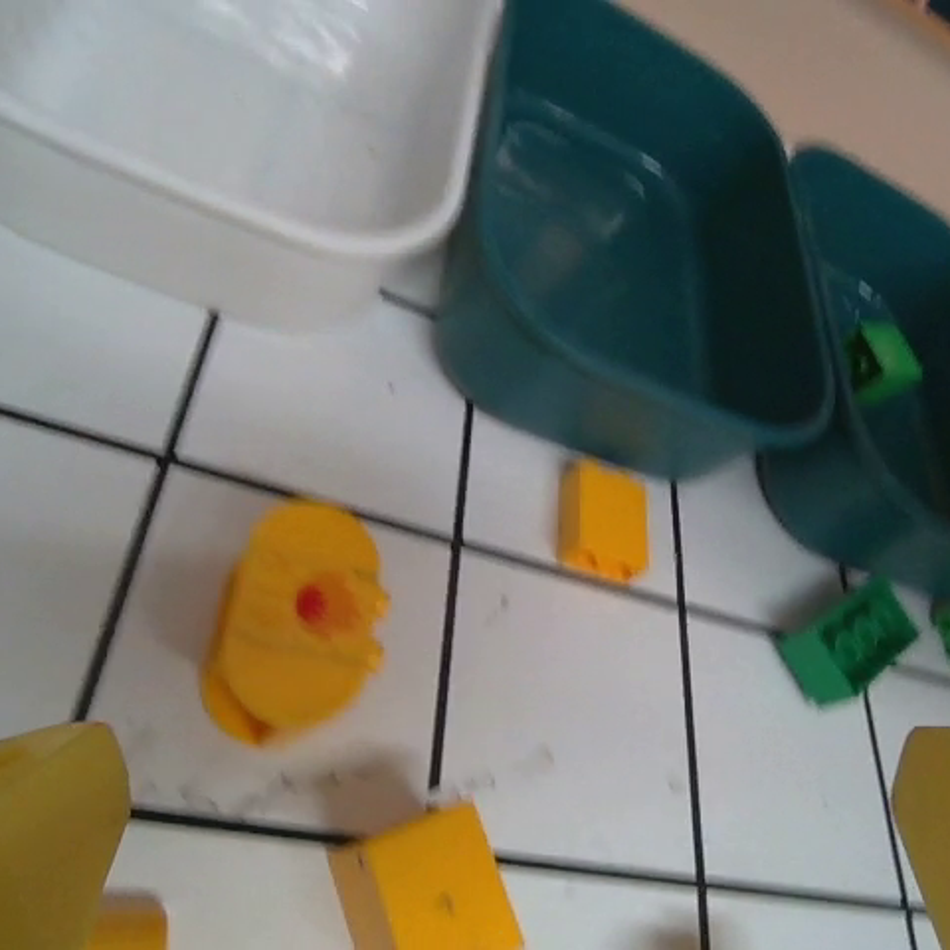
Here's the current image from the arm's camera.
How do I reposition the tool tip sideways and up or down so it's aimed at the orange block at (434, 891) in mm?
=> It needs 18 millimetres left and 102 millimetres down.
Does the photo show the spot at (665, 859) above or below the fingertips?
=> The spot at (665, 859) appears below the fingertips in the photo.
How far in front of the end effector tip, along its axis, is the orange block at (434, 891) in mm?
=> 57 millimetres in the pointing direction.
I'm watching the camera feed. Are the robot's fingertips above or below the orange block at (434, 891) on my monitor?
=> In the frame, the robot's fingertips are above the orange block at (434, 891).
